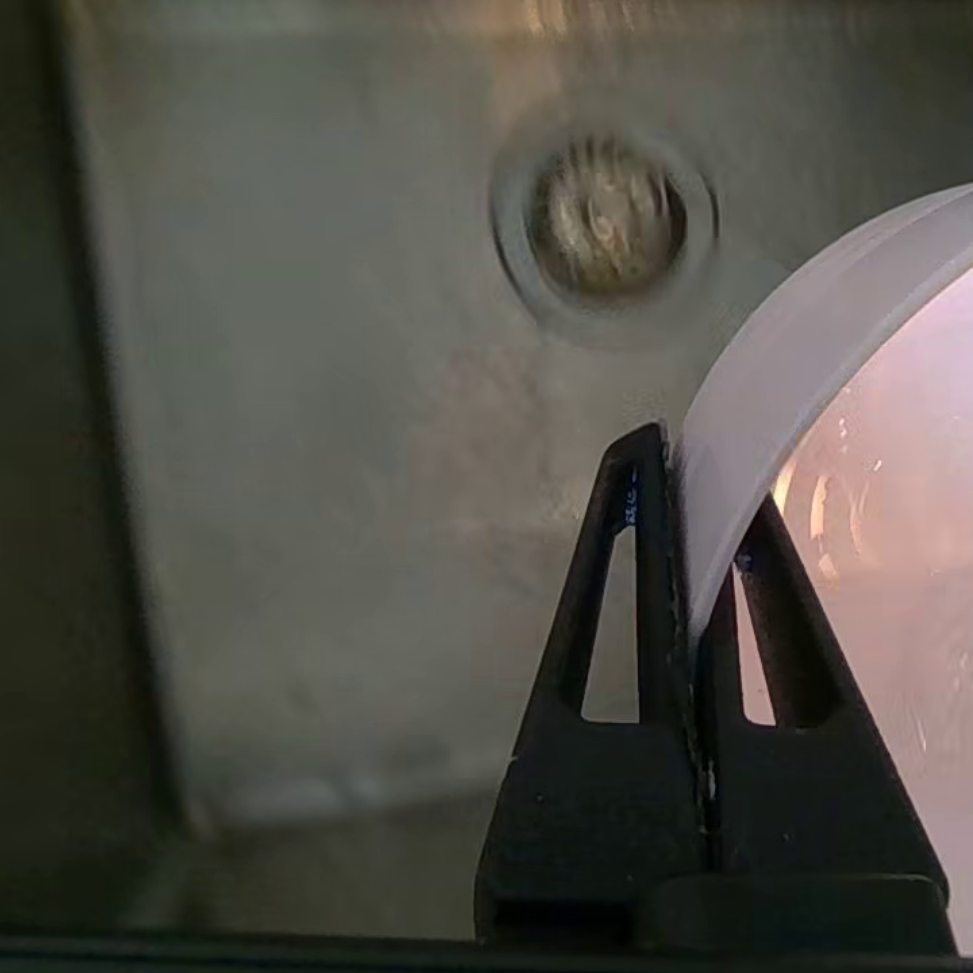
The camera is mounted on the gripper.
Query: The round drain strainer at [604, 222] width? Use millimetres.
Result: I'd say 113 millimetres.
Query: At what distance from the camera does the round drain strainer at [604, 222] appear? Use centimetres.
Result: Estimated at 43.4 centimetres.
